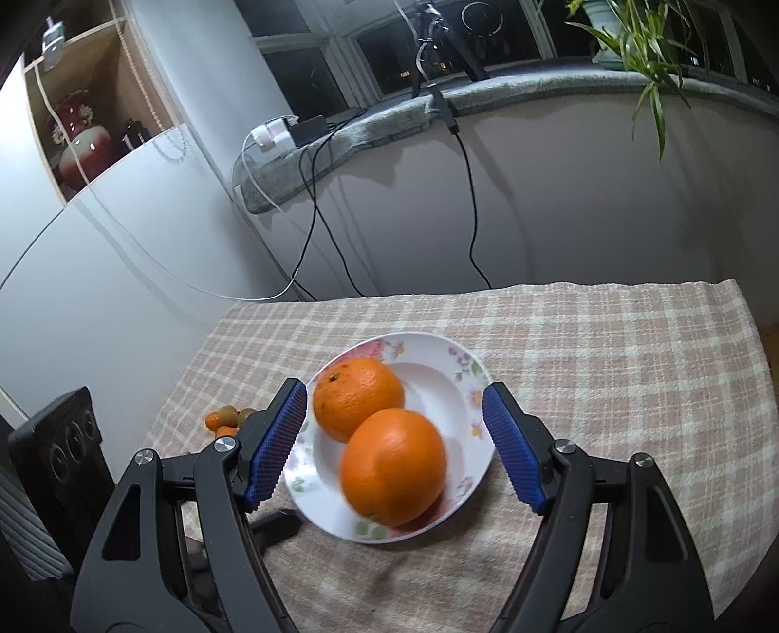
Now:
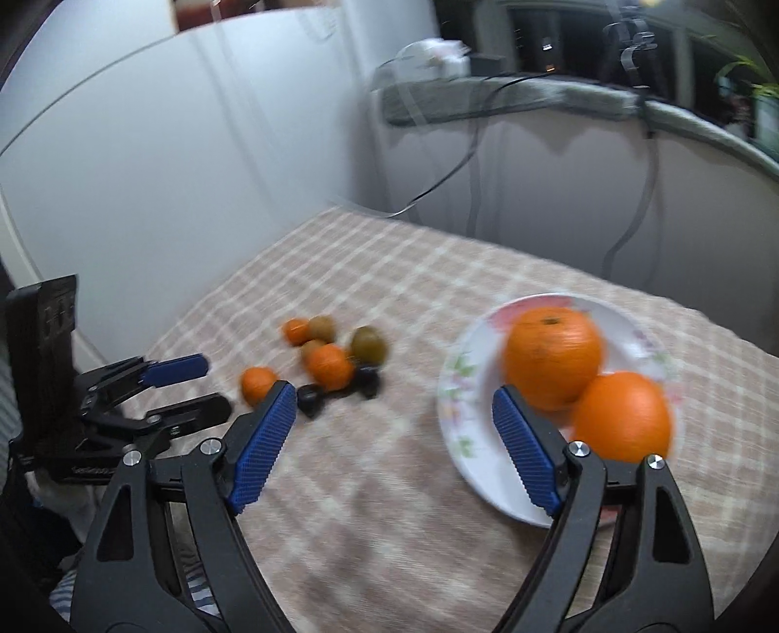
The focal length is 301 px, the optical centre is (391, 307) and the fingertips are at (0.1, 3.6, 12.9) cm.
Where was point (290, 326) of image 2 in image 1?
[208, 419]
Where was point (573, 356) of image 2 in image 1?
[345, 405]
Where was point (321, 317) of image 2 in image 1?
[225, 407]
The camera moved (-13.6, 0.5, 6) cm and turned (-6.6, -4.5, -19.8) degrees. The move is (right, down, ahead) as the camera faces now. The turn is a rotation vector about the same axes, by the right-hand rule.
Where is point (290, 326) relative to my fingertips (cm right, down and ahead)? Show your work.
Match in image 1: (208, 419)
Lens distortion: too large to triangulate
Depth ~ 27.6 cm
Right of the camera ~ -9.7 cm
Down from the camera ~ 1.8 cm
From the fingertips = (right, down, depth) - fingertips = (-9.7, 1.8, 27.6) - (0.1, 3.6, 12.9) = (-9.8, -1.8, 14.7) cm
Is that point where the fingertips would close? no
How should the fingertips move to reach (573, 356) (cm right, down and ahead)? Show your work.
Match in image 1: (345, 405)
Lens distortion: too large to triangulate
Depth ~ 14.8 cm
Right of the camera ~ 10.4 cm
Down from the camera ~ 2.8 cm
From the fingertips = (right, down, depth) - fingertips = (10.4, 2.8, 14.8) - (0.1, 3.6, 12.9) = (10.3, -0.8, 1.9) cm
Is that point where the fingertips would close? no
